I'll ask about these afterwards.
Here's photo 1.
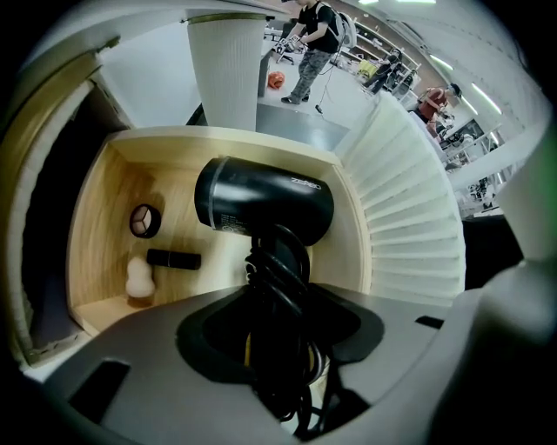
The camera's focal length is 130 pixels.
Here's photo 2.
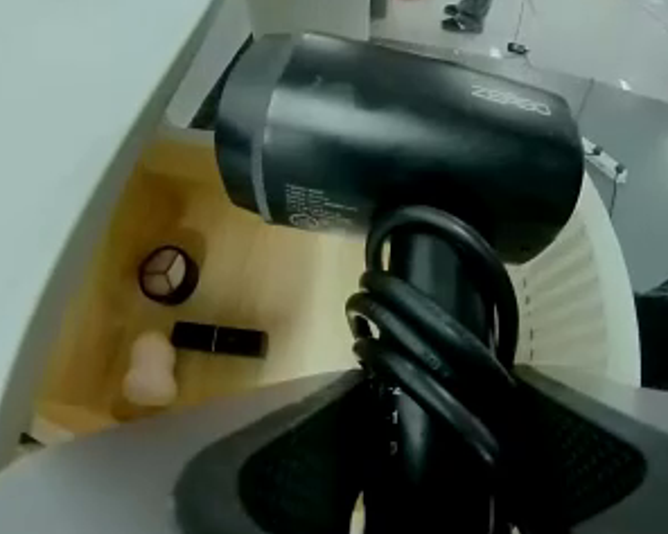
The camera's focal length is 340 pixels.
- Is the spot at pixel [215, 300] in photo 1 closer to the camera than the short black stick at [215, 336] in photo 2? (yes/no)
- Yes.
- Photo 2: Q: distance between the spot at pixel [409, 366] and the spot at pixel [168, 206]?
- 315 millimeters.
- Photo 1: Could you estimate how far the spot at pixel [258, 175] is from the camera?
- 107 millimeters.
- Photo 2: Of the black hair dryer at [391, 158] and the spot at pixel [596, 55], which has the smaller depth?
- The black hair dryer at [391, 158].
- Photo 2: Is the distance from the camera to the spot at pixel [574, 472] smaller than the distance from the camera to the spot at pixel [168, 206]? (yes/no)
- Yes.
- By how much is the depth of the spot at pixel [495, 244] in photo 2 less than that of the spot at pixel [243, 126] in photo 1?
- 490 millimeters.
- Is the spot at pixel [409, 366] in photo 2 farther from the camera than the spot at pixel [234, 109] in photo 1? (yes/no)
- No.
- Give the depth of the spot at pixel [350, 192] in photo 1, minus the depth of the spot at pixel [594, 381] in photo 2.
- 34 millimeters.
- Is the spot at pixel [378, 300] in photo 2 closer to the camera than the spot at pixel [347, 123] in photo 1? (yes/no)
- Yes.
